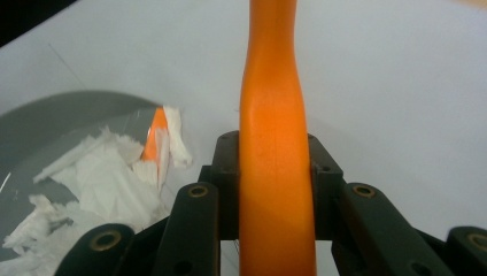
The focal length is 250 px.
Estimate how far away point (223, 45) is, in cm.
25.1
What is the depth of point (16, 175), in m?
0.216
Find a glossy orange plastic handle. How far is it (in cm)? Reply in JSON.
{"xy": [276, 231], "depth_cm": 7.3}
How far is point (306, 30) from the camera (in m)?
0.244
